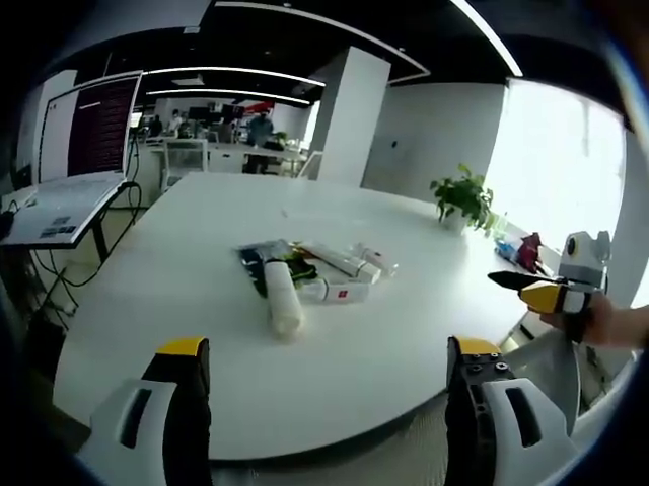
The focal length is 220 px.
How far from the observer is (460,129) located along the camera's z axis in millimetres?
2199

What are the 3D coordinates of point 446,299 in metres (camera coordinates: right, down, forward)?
(0.267, 0.129, 0.422)

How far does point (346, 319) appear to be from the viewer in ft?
1.047

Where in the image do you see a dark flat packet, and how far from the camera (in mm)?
(254, 260), 398 mm

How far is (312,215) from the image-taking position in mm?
702

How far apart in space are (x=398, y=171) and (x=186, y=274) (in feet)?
11.621

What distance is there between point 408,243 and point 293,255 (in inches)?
15.72

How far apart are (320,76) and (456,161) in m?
3.745

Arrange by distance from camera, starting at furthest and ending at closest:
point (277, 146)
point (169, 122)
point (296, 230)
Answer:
point (169, 122), point (277, 146), point (296, 230)

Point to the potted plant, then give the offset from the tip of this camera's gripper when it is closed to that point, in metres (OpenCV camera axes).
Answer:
[464,197], offset (0.680, -0.273, 0.774)

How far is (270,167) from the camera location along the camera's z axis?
3.589 m

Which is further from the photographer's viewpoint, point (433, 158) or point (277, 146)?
point (277, 146)

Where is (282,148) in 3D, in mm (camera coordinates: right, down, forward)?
(-698, -1413, 2951)

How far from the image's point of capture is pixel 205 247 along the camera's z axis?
39.6cm

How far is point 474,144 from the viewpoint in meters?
2.068

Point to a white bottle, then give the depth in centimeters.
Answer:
[283,298], 28.0 centimeters

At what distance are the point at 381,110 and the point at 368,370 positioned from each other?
4.435m

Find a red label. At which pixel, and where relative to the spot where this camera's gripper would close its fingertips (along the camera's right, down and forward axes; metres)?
(335, 292), offset (0.013, 0.031, 0.223)

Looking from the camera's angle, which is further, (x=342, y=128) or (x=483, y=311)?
(x=342, y=128)

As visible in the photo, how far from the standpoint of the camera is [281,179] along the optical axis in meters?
1.102

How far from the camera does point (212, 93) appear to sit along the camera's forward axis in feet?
14.100

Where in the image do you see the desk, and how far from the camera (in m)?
(182,264), 0.329 m
